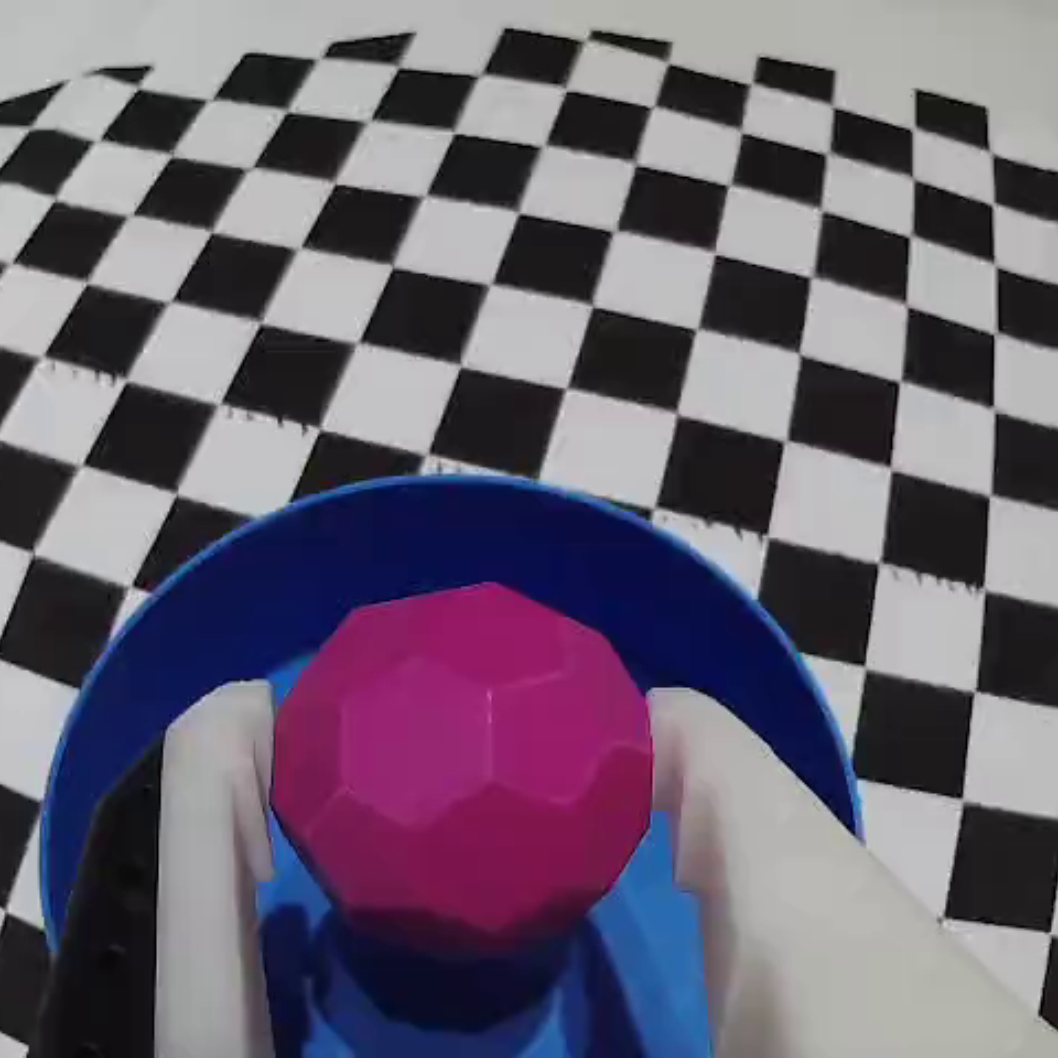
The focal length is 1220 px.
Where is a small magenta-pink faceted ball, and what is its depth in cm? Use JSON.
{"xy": [466, 754], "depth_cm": 10.4}
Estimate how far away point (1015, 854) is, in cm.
17.3
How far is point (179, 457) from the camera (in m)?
0.206
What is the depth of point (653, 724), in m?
0.116
